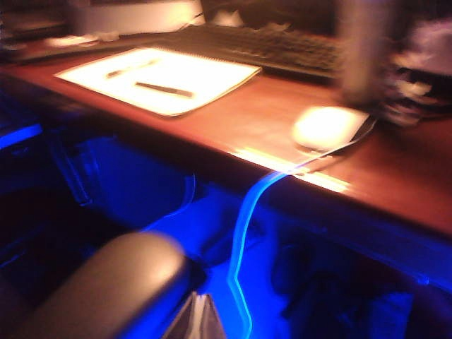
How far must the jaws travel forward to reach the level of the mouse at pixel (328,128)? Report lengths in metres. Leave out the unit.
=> 0.308
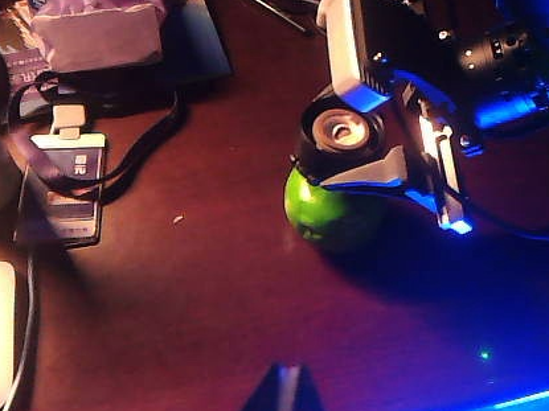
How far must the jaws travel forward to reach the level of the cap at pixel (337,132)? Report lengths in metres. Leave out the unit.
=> 0.303
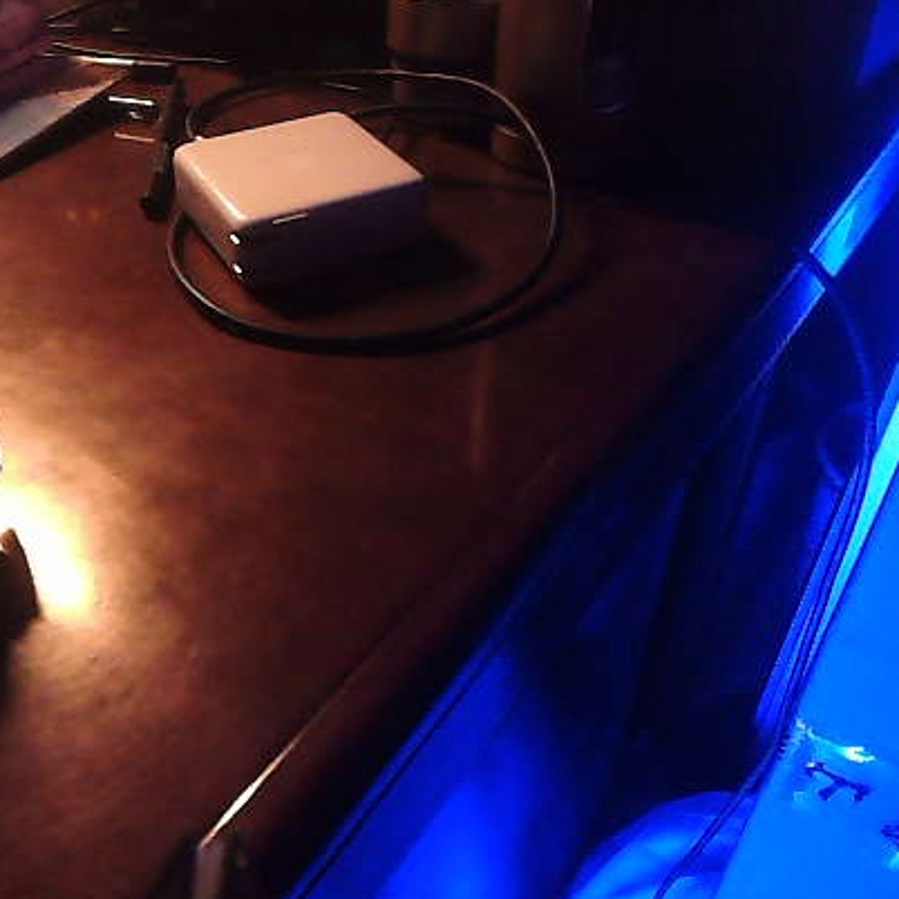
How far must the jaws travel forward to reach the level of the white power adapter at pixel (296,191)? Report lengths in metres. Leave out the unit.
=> 0.310
